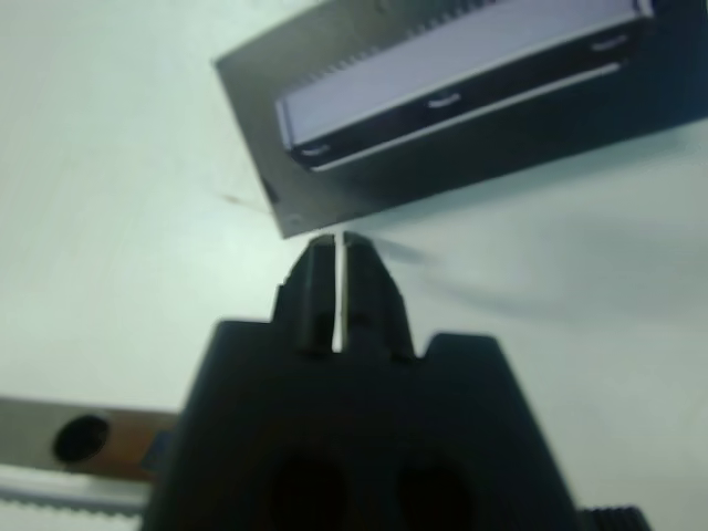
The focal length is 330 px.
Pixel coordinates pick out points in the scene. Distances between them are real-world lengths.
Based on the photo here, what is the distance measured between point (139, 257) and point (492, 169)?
0.154 meters

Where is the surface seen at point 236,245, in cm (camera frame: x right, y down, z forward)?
(-4.3, -1.0, 14.0)

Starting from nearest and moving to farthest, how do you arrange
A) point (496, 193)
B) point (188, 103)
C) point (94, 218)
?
point (496, 193) < point (188, 103) < point (94, 218)

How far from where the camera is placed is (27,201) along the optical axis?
0.535 feet

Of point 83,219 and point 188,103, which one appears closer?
point 188,103

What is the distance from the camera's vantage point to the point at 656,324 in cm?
9.9

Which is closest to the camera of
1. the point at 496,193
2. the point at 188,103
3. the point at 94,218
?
the point at 496,193

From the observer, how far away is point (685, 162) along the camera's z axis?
0.085 metres

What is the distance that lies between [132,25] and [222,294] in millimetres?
111

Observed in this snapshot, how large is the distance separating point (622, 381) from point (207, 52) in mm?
184

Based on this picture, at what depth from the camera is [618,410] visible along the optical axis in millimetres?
112

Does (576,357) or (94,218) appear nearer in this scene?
(576,357)

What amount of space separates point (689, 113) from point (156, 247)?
0.192 m

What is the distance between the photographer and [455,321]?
12.1 centimetres

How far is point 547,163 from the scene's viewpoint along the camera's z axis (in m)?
0.095

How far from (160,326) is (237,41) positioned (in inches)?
5.29

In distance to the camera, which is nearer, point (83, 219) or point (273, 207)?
point (273, 207)

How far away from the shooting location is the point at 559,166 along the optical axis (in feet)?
0.310

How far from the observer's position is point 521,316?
111mm

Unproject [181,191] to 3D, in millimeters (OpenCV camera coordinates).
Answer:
(-66, -32, 138)

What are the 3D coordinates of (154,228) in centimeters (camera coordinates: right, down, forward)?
(-8.3, -1.8, 14.7)

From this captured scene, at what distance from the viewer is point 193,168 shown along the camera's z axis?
0.435 ft

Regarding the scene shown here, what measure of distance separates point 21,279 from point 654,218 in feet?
0.943
